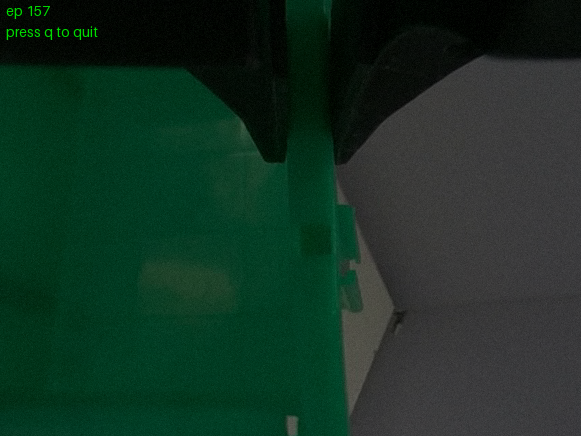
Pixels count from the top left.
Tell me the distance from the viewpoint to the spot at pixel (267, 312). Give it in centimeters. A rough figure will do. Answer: about 20 cm
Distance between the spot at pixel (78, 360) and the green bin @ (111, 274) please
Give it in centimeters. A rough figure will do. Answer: about 4 cm
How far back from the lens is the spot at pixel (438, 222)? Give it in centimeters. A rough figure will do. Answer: about 66 cm
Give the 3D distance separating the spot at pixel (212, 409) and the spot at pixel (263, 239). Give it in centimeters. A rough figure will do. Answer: about 7 cm
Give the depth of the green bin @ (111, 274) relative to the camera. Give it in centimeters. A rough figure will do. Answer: about 22 cm
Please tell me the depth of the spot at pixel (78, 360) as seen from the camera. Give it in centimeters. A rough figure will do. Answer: about 21 cm
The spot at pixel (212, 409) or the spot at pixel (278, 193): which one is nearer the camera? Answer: the spot at pixel (212, 409)
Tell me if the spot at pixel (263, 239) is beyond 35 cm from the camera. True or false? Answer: false
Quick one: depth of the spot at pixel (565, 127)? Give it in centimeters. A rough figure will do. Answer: about 56 cm
